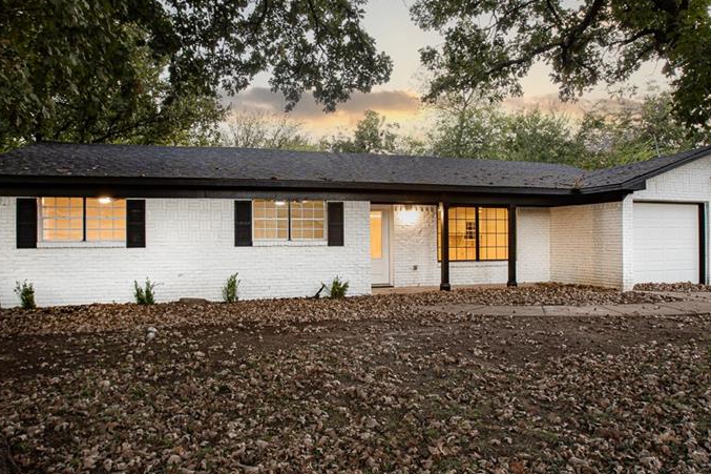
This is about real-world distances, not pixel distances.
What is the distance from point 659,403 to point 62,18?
21.3 ft

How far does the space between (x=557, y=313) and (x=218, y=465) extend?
22.0 feet

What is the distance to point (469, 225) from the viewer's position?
12.8 metres

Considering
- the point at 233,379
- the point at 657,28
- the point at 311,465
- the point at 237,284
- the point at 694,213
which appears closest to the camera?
the point at 311,465

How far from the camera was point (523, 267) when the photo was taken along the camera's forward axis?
1317 cm

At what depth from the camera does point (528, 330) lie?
687 centimetres

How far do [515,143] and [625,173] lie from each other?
16635mm

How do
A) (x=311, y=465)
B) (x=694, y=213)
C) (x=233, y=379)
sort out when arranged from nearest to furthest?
1. (x=311, y=465)
2. (x=233, y=379)
3. (x=694, y=213)

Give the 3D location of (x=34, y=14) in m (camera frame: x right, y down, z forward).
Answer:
(-3.05, -2.12, 4.53)

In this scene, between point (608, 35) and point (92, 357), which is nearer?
point (92, 357)

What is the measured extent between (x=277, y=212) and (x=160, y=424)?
741 cm

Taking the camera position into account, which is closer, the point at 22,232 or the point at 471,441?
the point at 471,441

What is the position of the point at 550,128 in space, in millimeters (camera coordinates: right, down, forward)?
(11754, -6485, 27386)

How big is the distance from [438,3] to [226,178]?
5584 millimetres

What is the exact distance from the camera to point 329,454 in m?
3.23

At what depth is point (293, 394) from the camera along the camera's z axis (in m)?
4.35

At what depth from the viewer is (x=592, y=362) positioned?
5.21 meters

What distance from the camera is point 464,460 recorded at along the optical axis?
10.2ft

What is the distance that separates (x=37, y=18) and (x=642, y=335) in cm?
812

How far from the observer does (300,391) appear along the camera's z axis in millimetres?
4433

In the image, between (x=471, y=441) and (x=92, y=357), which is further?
(x=92, y=357)

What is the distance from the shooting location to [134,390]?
4.48 m

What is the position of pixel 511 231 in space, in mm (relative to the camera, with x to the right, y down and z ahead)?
(4111, -137, 12004)
